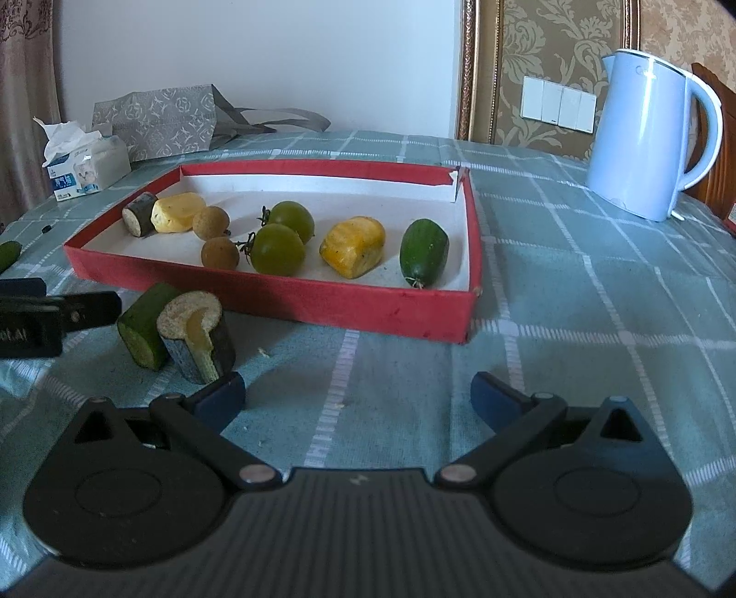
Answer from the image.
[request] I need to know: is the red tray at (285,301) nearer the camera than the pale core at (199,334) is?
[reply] No.
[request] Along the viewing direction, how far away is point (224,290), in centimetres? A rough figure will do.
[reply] 19 centimetres.
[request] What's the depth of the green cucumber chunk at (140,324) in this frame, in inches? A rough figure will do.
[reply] 6 inches.
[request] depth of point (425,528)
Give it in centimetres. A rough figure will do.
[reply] 4 centimetres.
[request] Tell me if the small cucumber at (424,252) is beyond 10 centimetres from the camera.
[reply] Yes.
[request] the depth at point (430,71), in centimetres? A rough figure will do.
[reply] 63 centimetres.
